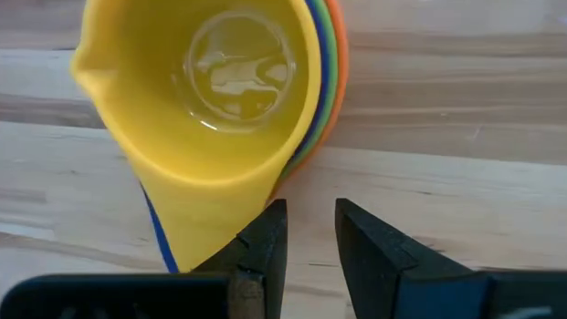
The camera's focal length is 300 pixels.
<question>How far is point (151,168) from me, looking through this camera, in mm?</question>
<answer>100 millimetres</answer>
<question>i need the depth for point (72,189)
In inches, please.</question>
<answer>7.8 inches</answer>
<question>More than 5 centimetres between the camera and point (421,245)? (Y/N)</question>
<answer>Y</answer>
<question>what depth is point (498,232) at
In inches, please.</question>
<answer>5.7 inches</answer>
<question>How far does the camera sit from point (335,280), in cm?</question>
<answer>17.3 centimetres</answer>
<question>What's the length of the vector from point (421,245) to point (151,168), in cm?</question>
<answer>8.5 centimetres</answer>
